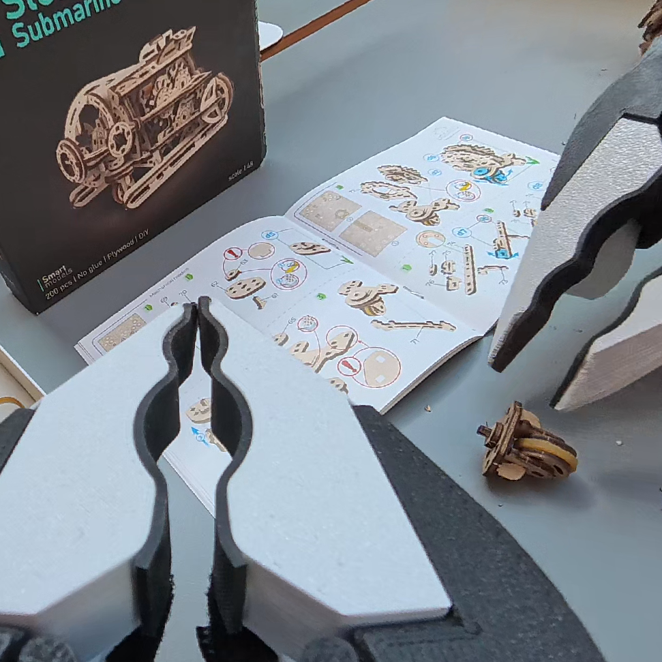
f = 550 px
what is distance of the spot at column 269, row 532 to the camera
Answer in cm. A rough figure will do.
7 centimetres

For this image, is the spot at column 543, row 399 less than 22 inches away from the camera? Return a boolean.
True

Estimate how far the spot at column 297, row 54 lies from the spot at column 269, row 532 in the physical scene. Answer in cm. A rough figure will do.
52 centimetres

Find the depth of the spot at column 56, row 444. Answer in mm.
79 millimetres

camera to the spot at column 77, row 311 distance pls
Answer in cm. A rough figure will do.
29 centimetres

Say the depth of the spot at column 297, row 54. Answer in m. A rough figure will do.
0.51 metres

